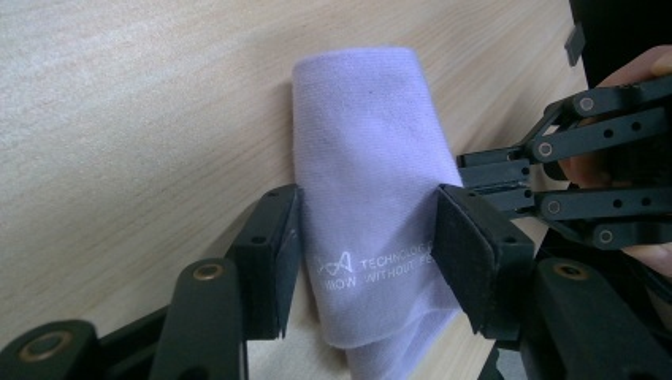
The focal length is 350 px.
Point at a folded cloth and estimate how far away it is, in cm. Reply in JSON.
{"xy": [365, 135], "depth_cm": 9.0}
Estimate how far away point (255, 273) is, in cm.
6.6
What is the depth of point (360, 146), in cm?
9.0
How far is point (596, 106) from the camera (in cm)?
12.6
